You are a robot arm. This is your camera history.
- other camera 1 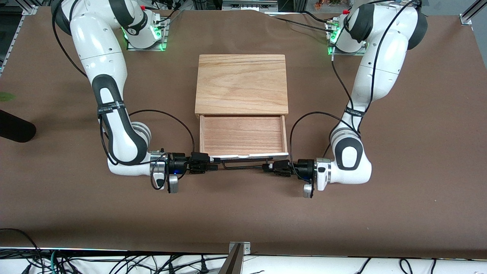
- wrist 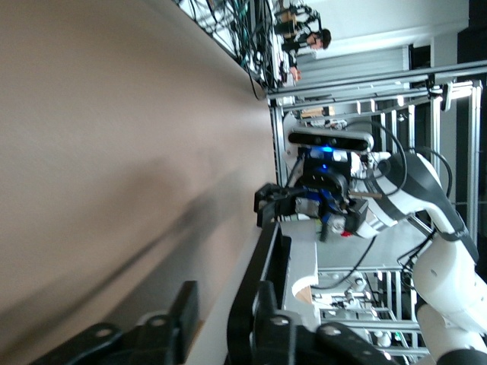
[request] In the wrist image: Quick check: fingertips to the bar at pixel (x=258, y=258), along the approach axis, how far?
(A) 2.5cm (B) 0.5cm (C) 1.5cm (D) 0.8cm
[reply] (A) 2.5cm
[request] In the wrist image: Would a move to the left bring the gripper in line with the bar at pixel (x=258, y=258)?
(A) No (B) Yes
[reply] (A) No
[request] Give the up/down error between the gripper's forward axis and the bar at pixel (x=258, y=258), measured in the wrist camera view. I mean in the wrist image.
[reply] Up: 1.4cm
